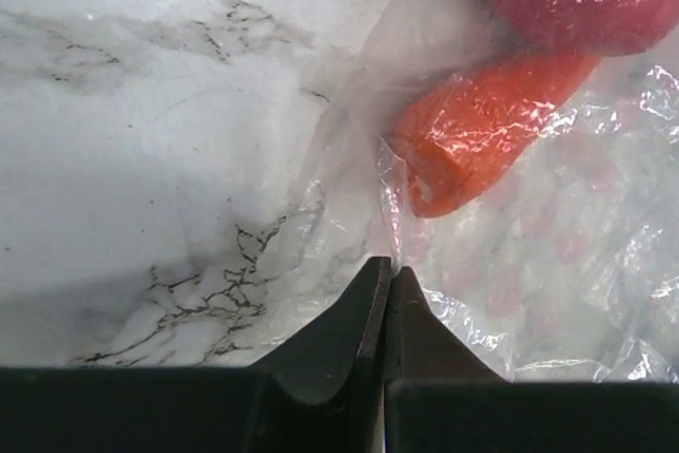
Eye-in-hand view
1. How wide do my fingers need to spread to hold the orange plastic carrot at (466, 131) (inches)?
My estimate is 1.2 in.
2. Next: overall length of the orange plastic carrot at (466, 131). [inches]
Probably 2.4 in.
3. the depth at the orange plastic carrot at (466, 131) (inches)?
6.1 in, roughly.
